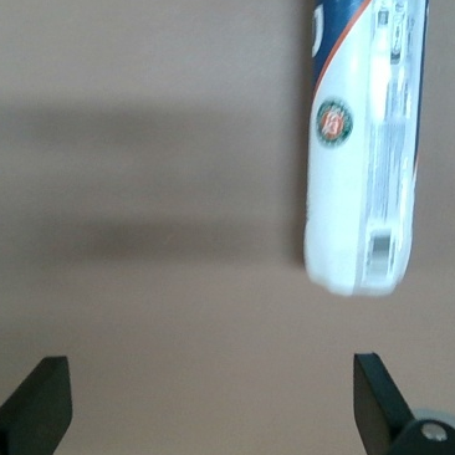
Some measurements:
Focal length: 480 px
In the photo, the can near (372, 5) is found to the right of the gripper.
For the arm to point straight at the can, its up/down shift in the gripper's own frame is 15 cm up.
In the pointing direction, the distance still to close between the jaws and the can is 14 cm.
